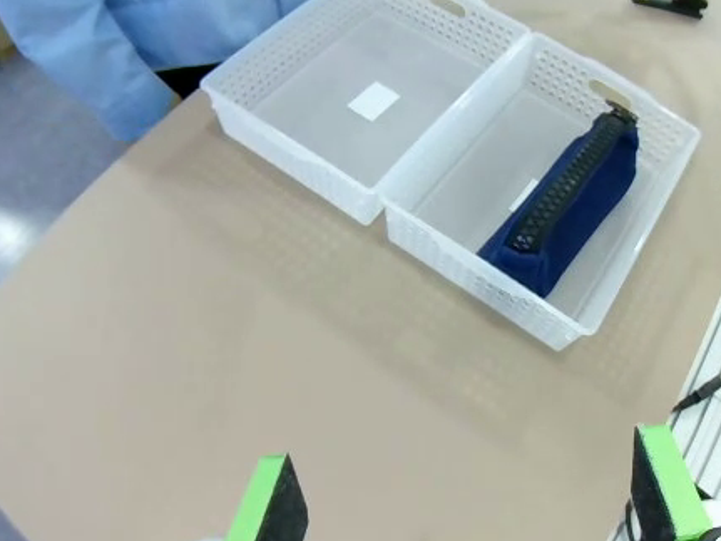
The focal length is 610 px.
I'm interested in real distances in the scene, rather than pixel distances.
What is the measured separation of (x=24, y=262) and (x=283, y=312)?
10.94 inches

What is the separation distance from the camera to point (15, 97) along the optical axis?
185.0 centimetres

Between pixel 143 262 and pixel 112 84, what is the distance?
0.717 feet

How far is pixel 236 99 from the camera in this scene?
60.7cm

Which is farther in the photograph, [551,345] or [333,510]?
[551,345]

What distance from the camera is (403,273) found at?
55.7 centimetres

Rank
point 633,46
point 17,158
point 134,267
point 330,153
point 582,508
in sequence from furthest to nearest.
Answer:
1. point 17,158
2. point 633,46
3. point 330,153
4. point 134,267
5. point 582,508

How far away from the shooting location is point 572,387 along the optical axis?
51.0cm

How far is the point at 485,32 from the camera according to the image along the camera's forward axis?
0.646m

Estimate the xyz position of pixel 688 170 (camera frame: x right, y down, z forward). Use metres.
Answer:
(0.379, -0.120, 0.629)

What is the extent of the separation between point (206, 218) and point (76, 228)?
139mm

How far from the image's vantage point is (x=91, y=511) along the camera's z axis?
1.480ft

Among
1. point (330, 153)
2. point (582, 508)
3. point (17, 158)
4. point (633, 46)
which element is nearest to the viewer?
point (582, 508)

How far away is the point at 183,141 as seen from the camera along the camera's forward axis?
0.621 metres

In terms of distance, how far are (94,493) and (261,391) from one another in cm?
17.3

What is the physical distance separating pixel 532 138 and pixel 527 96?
0.064 meters

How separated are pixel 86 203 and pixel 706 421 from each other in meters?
0.743

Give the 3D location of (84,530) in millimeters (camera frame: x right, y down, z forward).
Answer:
(-237, 214, 444)

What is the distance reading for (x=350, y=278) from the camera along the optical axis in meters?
0.554

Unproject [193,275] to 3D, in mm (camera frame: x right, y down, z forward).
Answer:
(-156, 4, 552)

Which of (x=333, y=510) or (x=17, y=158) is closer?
(x=333, y=510)

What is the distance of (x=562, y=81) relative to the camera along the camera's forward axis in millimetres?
629

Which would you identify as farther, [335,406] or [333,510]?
[335,406]
